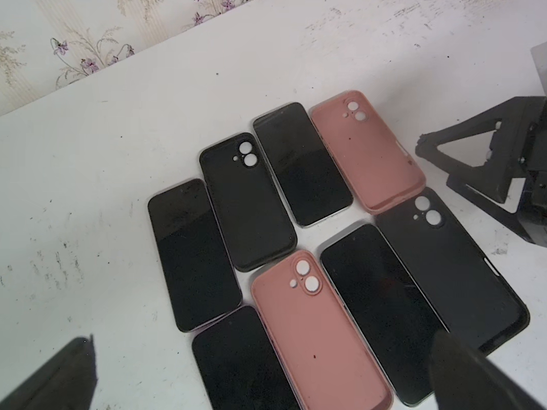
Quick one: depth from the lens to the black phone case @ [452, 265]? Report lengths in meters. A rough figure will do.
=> 0.35 meters
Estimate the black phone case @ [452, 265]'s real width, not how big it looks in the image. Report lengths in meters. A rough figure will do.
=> 0.08 meters
